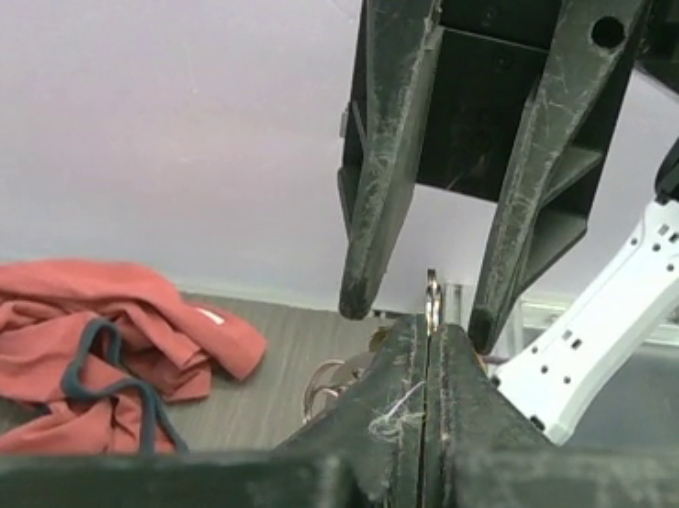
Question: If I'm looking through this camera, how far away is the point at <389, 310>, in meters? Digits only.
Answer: 0.855

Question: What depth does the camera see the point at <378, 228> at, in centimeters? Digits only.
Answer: 15.9

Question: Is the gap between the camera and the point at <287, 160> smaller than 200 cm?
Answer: Yes.

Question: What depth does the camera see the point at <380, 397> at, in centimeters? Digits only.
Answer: 10.1

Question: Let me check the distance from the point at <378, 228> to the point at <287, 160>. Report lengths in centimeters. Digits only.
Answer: 62.4

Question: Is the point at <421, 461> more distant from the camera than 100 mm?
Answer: No.

